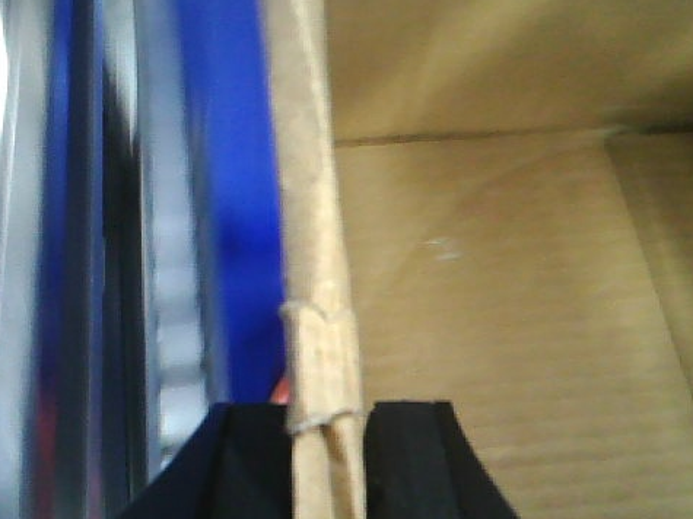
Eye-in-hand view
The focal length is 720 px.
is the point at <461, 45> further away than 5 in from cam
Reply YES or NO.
YES.
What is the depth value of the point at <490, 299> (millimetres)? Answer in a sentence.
Measured from the camera, the point at <490, 299> is 307 mm away.
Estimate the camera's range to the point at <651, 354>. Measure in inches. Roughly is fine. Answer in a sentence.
The point at <651, 354> lies at roughly 12 in from the camera.
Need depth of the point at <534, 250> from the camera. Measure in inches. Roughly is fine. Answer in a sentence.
The point at <534, 250> lies at roughly 13 in from the camera.
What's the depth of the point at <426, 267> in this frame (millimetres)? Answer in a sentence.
The distance from the camera to the point at <426, 267> is 312 mm.
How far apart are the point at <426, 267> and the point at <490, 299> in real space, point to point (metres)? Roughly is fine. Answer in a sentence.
The real-world distance between the point at <426, 267> and the point at <490, 299> is approximately 0.03 m.
